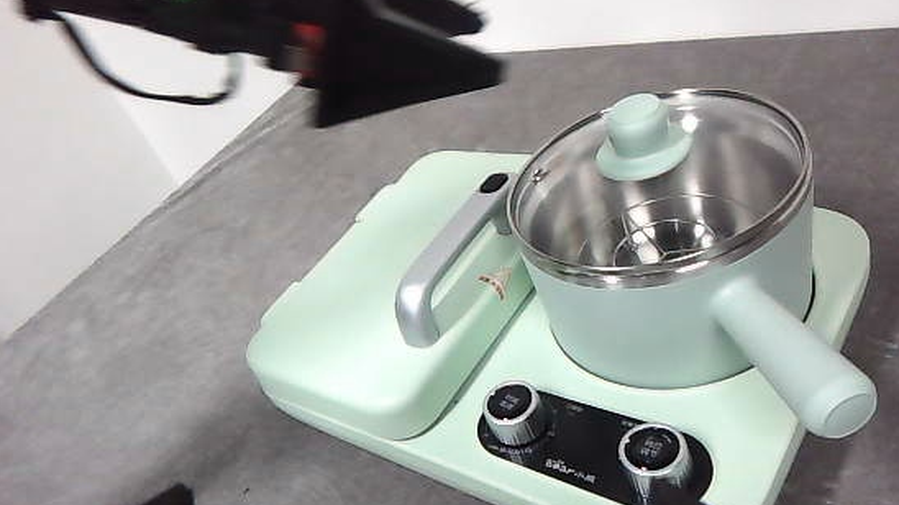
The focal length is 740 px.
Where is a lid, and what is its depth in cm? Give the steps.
Location: (666, 184)
Endpoints: (631, 97), (688, 272)
Size in pixels = √((688 − 631)² + (272 − 97)²) = 184 px
Physical size ≈ 9.3 cm
Depth = focal length × physical size / size in pixels = 740 × 9.3 / 184 = 37.4 cm
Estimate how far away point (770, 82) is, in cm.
66.9
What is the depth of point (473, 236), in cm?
46.3
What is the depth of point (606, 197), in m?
0.421
